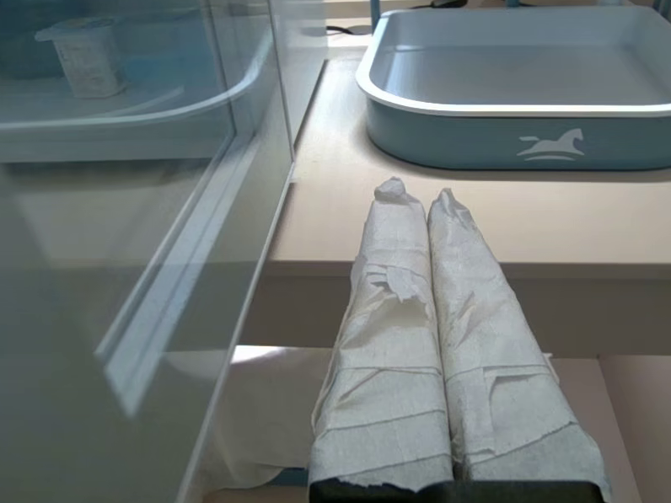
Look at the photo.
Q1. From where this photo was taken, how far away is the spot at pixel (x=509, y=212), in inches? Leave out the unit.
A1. 17.2

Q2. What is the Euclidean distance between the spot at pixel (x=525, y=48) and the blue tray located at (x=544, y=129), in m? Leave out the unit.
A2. 0.330

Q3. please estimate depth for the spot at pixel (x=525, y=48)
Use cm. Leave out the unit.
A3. 72.8

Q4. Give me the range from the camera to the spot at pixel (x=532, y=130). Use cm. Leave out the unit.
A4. 45.9

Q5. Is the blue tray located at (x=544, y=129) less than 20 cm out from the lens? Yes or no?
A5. no

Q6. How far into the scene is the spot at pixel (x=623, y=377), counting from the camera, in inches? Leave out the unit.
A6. 31.6

